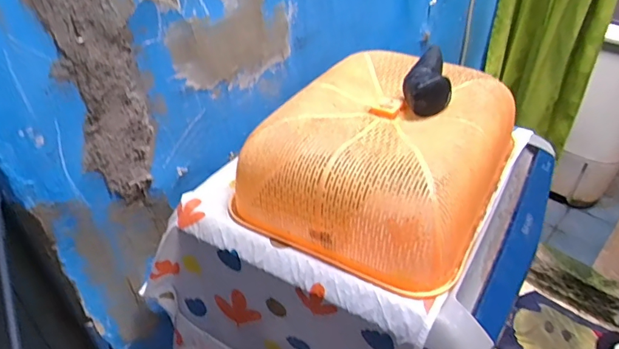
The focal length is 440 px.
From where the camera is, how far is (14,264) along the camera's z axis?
4.911 ft

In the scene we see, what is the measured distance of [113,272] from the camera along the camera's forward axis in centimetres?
78.3

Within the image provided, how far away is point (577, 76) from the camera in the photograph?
141.7 cm

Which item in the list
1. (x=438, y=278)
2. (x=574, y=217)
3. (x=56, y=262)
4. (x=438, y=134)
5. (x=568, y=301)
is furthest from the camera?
(x=574, y=217)

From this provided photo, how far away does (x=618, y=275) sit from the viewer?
200.5cm

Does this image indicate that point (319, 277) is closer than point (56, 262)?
Yes

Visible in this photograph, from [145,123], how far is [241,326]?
1.162 ft

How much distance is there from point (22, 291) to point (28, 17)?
134.8cm

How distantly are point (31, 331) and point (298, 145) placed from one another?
148.0cm

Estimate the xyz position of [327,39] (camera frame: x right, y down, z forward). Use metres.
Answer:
(0.039, -0.288, 0.955)

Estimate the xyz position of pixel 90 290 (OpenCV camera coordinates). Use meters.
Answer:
(-0.374, 0.199, 0.764)

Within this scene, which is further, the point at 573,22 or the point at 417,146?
the point at 573,22

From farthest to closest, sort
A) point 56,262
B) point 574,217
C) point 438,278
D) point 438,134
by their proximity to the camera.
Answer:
point 574,217 → point 56,262 → point 438,134 → point 438,278

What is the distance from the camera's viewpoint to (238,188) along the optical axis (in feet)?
2.04

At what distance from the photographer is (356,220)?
1.694 feet

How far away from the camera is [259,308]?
652 millimetres

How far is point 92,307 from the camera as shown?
777mm

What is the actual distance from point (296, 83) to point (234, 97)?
14.8 cm

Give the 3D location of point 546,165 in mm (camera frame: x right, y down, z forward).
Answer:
(389, -14, 723)

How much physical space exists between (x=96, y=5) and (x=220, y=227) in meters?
0.33

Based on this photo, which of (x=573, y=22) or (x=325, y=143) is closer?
(x=325, y=143)

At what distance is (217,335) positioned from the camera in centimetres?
73.3

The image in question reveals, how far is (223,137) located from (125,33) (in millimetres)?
275
